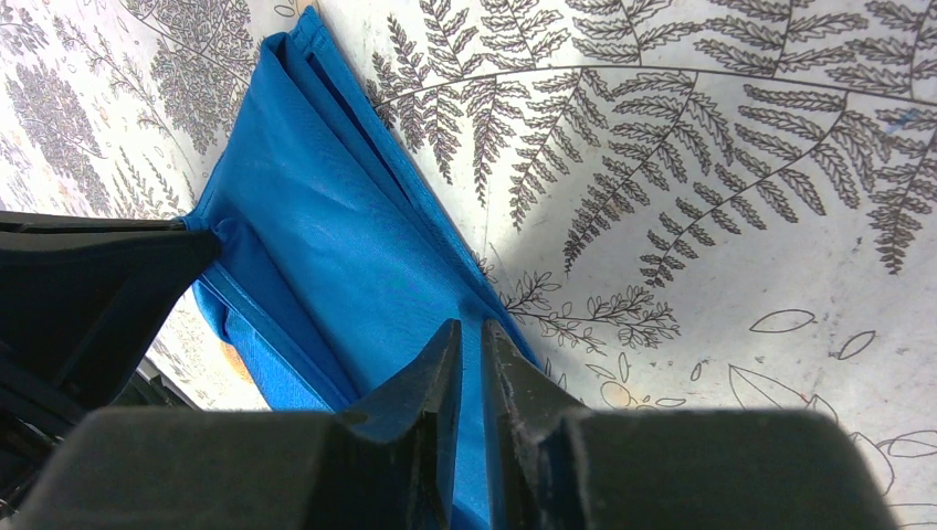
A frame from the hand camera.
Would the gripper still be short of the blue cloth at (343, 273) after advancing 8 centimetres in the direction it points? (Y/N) N
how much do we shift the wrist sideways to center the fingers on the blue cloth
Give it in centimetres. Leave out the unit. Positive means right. -5.0
